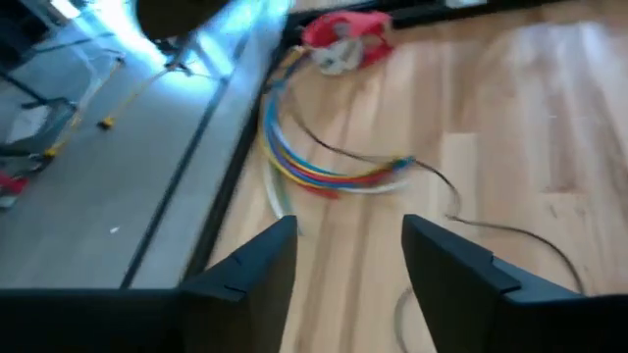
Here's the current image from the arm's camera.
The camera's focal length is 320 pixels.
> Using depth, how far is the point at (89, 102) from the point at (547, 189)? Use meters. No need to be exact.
3.3 m
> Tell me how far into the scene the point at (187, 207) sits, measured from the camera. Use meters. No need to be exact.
1.6 m
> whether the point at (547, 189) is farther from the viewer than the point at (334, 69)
No
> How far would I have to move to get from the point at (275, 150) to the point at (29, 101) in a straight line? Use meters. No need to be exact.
3.4 m
